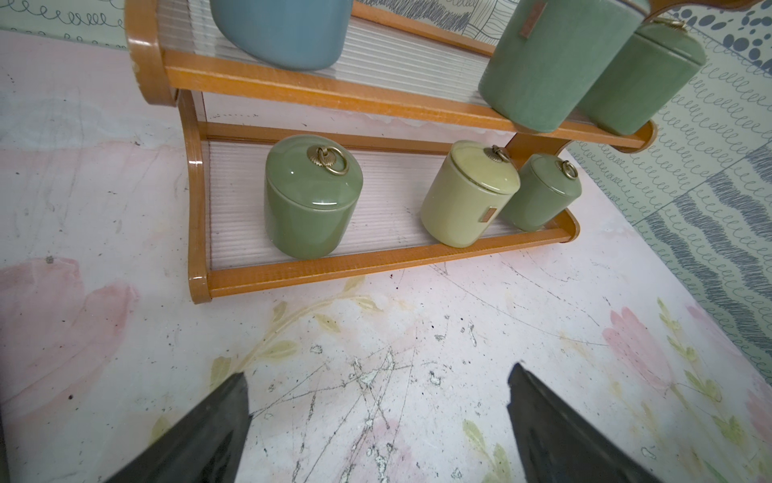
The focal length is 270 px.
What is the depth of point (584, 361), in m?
0.323
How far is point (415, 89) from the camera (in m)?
0.207
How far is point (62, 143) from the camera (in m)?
0.249
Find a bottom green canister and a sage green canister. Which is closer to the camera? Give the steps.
Bottom green canister: pixel (551, 186), depth ≈ 32.8 cm
Sage green canister: pixel (312, 170), depth ≈ 19.4 cm
Comparison: 19.4 < 32.8
Closer: sage green canister
